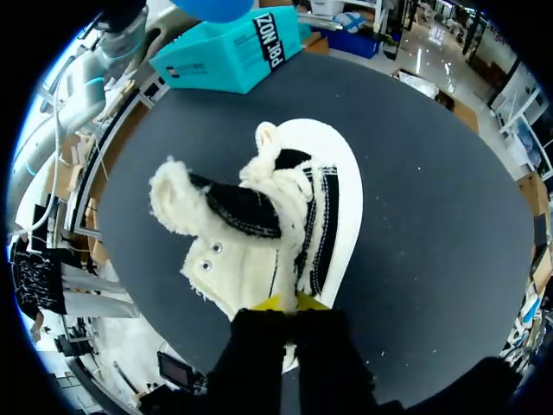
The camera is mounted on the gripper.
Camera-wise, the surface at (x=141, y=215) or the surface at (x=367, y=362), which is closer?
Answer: the surface at (x=367, y=362)
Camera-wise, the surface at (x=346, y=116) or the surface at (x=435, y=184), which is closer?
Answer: the surface at (x=435, y=184)
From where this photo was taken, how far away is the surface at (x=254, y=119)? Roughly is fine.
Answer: 27 cm
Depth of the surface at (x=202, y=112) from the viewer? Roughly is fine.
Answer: 30 cm
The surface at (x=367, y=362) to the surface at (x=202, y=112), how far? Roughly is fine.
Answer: 52 cm
